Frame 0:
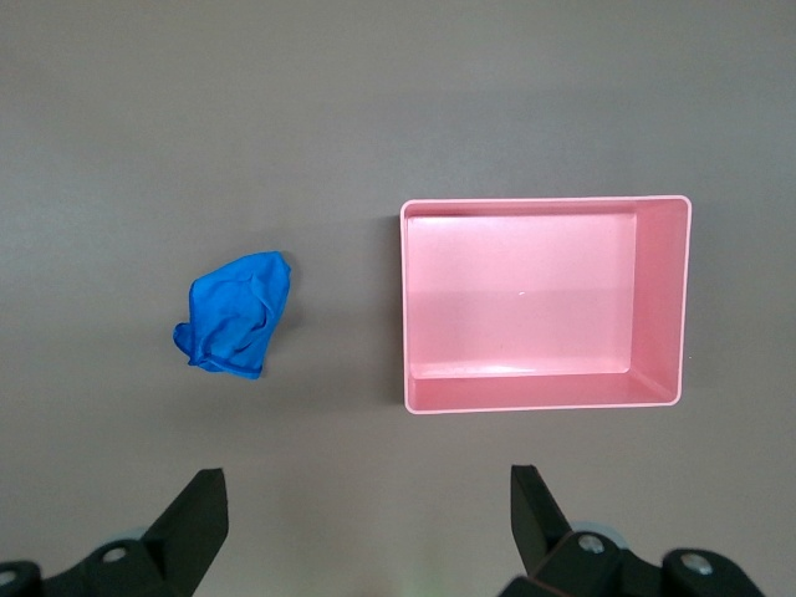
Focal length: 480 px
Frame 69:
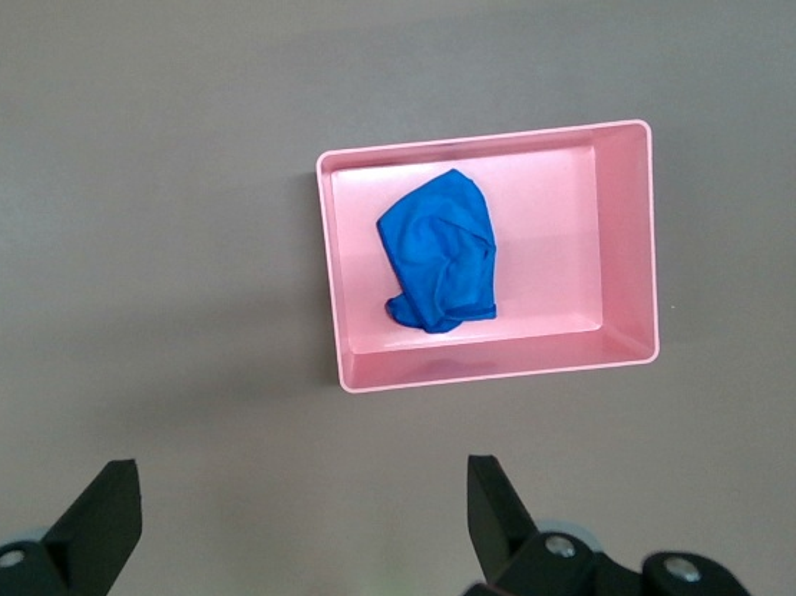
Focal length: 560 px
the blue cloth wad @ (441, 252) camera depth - 62cm
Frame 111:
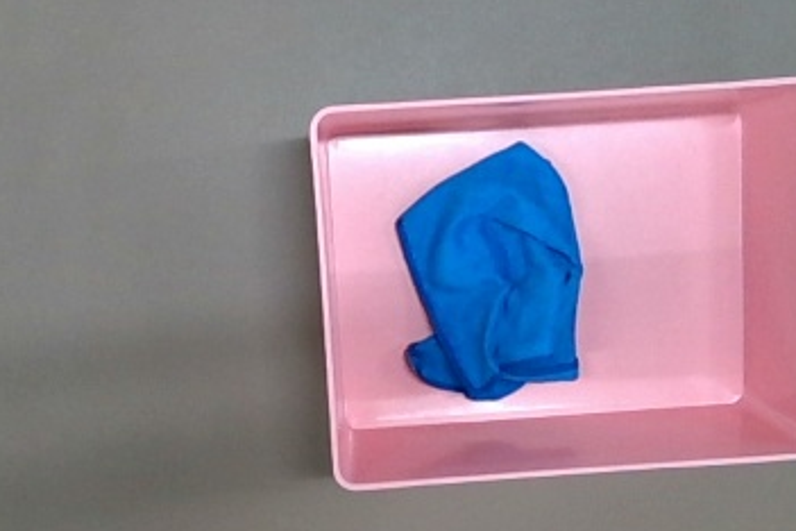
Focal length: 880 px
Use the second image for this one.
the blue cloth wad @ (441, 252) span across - 12cm
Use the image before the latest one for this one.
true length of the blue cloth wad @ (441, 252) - 17cm
